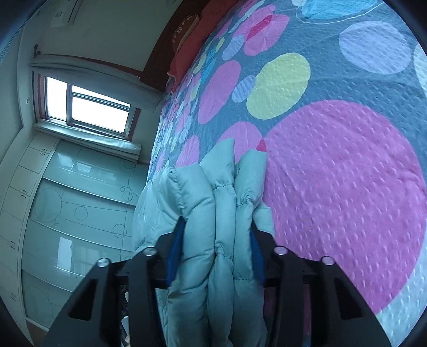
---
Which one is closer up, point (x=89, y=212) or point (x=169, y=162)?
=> I'd say point (x=169, y=162).
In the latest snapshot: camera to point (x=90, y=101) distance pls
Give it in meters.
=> It's roughly 1.528 meters from the lens.
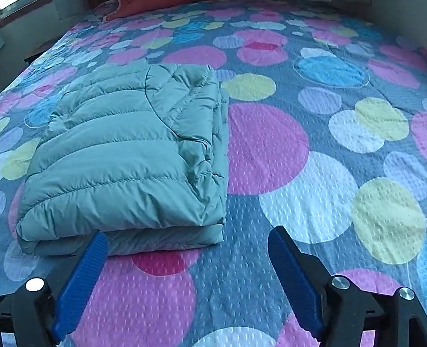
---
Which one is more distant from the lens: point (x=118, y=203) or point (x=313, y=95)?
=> Point (x=313, y=95) is further.
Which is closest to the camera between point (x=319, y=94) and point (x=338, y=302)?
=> Point (x=338, y=302) is nearer the lens.
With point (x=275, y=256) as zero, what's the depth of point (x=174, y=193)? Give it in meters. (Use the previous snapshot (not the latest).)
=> Approximately 0.050 meters.
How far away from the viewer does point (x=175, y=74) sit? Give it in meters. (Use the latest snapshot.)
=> I'd estimate 0.315 meters.
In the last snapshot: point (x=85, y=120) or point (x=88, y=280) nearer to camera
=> point (x=88, y=280)
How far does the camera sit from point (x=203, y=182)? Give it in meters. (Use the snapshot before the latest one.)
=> About 0.125 meters.
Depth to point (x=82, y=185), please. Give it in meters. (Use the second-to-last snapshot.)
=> About 1.716 meters from the camera.
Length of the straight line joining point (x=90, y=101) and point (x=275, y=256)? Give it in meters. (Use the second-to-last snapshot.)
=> approx 2.507 meters
